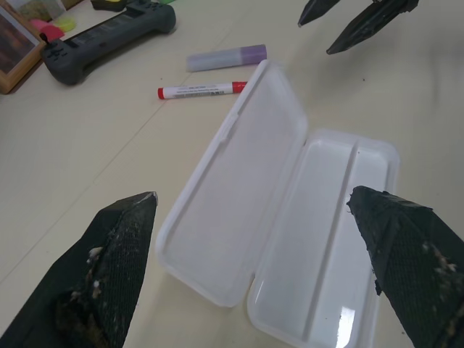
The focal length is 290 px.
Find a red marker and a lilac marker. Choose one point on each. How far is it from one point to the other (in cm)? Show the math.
Red marker: at (233, 87), depth ≈ 35.7 cm
Lilac marker: at (251, 54), depth ≈ 38.0 cm
Gap across the image ≈ 5.7 cm
Depth gap = 38.0 - 35.7 = 2.3 cm
Total distance = √(gap across the image² + depth gap²) = √(5.7² + 2.3²) = 6.1 cm
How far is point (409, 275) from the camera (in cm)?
7.0
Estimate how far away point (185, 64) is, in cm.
41.1
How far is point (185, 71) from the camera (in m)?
0.401
